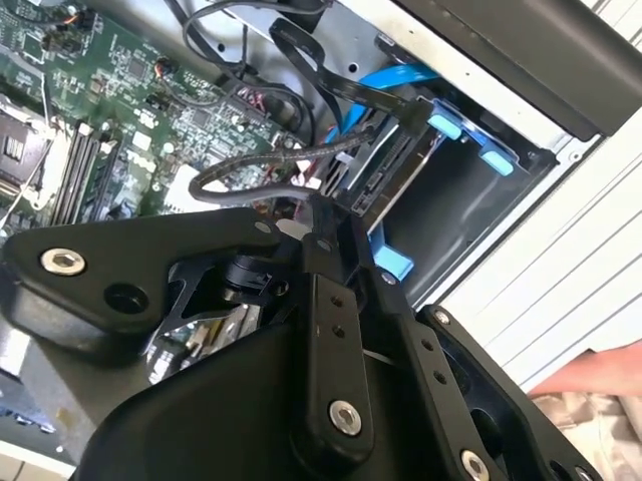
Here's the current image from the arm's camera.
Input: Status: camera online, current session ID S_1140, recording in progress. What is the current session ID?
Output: S_1140
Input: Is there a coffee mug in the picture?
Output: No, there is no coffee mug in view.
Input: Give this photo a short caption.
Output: Black gripper over an open computer
Input: What's the camera depth reading for the point at (401, 171)?
Output: 7.9 inches
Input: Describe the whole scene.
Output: A black gripper reaches over an open computer case, with a green circuit board and several cables inside. Blue plastic tabs and a blue cable stand out near a black drive bay. Part of a person's arm shows at the right, beside a white ridged surface.
